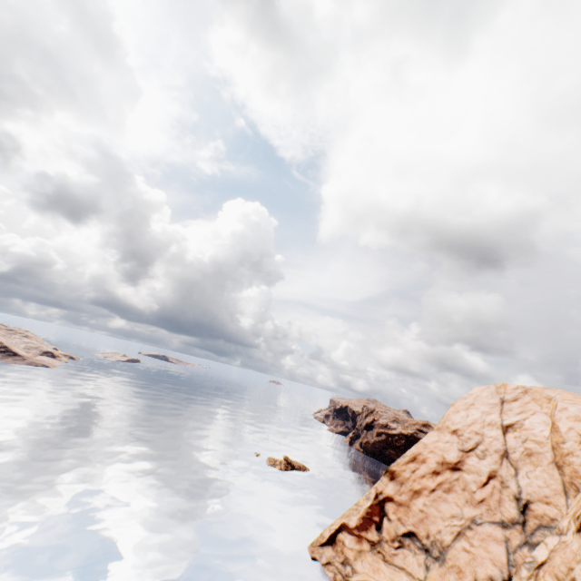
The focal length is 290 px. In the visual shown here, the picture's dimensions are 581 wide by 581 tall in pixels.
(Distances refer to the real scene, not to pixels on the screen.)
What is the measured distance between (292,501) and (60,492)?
35.2 meters

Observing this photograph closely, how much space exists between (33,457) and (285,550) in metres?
40.8

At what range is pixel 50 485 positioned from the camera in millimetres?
39156

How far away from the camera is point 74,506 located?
3612cm

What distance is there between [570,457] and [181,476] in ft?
177

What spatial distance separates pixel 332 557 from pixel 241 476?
25.2 meters

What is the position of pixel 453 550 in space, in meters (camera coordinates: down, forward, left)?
(28.73, 32.09, -18.00)

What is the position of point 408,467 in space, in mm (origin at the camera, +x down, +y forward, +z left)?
(26729, 43750, -17842)

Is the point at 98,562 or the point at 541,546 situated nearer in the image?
the point at 541,546

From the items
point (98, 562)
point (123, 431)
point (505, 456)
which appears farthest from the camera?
point (123, 431)

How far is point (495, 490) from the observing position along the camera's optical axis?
3353 cm

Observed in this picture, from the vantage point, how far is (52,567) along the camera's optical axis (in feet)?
88.0

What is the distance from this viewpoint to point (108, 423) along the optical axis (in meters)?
68.0

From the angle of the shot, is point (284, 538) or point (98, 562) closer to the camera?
point (98, 562)

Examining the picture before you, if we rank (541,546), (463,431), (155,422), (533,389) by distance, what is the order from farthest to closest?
(155,422) → (463,431) → (533,389) → (541,546)

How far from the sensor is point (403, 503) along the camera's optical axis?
4106 cm

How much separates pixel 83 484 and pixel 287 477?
3743 cm

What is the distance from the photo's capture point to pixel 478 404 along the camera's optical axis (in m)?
43.3

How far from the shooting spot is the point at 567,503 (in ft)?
86.2

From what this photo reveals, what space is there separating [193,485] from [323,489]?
27190 mm

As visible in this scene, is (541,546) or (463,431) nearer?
(541,546)

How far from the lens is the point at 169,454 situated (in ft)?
193

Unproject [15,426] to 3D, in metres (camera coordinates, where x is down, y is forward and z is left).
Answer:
(25.46, 54.50, 51.52)
